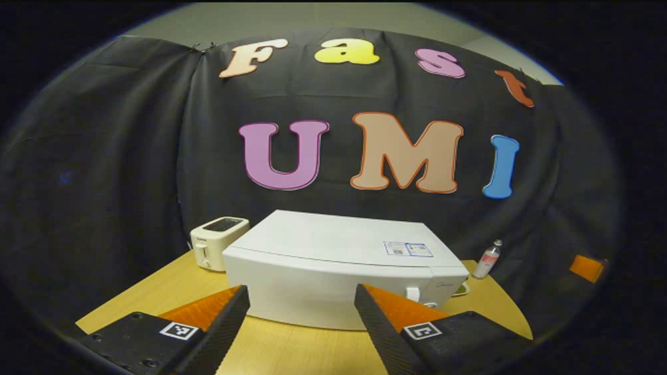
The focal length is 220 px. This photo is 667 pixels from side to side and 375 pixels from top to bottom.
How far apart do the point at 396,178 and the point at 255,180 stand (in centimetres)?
45.7

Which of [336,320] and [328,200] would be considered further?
[328,200]

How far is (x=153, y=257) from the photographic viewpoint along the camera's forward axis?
0.575 meters

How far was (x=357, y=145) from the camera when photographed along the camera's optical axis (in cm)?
62.4

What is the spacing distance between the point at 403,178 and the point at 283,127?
0.424m

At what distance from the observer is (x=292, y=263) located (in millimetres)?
304

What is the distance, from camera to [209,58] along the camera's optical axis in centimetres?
68.4

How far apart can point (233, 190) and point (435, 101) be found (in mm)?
782

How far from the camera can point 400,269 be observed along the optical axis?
11.98 inches

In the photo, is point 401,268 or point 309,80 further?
point 309,80

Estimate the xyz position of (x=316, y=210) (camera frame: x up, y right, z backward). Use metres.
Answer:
(-0.084, -0.055, -0.673)

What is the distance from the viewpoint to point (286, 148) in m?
0.663

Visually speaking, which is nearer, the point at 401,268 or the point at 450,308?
the point at 401,268

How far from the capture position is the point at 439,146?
597 mm

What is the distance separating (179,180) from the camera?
0.695 metres

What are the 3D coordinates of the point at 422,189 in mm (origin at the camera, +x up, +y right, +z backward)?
(-1, 276, -615)

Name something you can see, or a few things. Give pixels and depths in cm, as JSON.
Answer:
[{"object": "white microwave", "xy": [336, 265], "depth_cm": 31.2}, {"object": "white toaster", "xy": [216, 242], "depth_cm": 50.8}, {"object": "wooden table", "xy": [290, 365], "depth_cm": 24.6}]

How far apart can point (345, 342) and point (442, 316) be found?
0.332m
